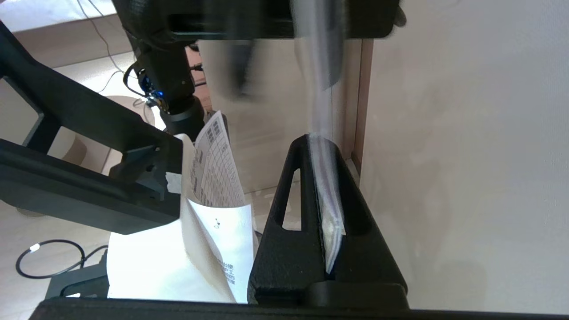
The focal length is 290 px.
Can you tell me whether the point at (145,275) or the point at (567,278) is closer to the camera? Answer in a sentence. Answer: The point at (145,275) is in front.
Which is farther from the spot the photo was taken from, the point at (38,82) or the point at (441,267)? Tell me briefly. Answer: The point at (441,267), I'd say.
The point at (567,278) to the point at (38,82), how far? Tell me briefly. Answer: Roughly 494 mm.
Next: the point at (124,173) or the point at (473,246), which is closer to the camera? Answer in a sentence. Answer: That would be the point at (124,173).
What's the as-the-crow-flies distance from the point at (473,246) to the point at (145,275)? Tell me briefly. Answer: Looks like 420 mm.
